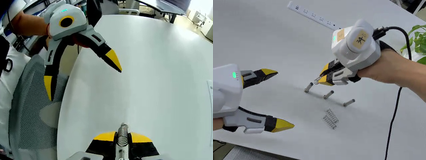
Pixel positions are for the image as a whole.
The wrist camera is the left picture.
<question>Quick one: depth of point [114, 19]? In cm, please. Leave out the unit.</question>
<answer>46.3</answer>
<question>distance camera point [73, 147]
In cm, please. Leave out the unit.</question>
<answer>19.9</answer>
<question>What's the distance between point [130, 51] and point [97, 58]? In cm, please. Leave out the unit.</question>
<answer>12.3</answer>
<question>Can you tell how far point [46, 106] is from the camera? In cm, please. Leave out the unit.</question>
<answer>25.0</answer>
<question>Point [134, 101] — depth? In cm, please. Leave out the unit.</question>
<answer>23.6</answer>
<question>What distance separates point [56, 120] from point [134, 101]? In cm, please. Leave out the unit.</question>
<answer>27.1</answer>
<question>What distance separates point [130, 51] from the camera? In cm, please. Leave out the unit.</question>
<answer>31.9</answer>
<question>What's the depth of point [56, 120] in this frame? In cm, please. Leave out the unit.</question>
<answer>26.6</answer>
